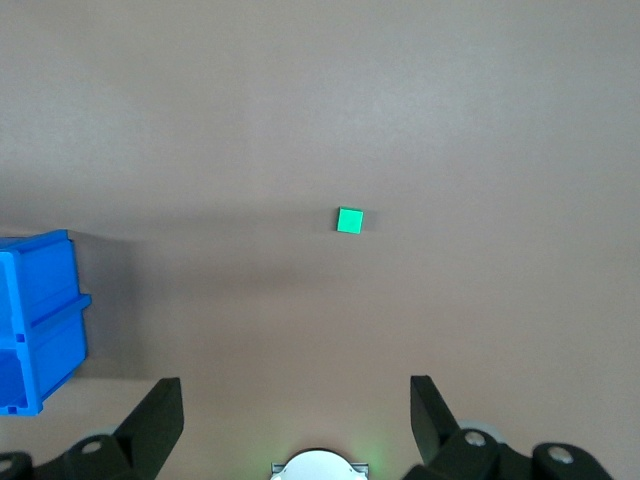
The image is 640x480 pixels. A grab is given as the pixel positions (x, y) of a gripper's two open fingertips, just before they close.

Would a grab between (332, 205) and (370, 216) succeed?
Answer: Yes

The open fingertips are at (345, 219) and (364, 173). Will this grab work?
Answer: No

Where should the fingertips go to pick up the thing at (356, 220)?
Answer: [[332, 216], [366, 220]]

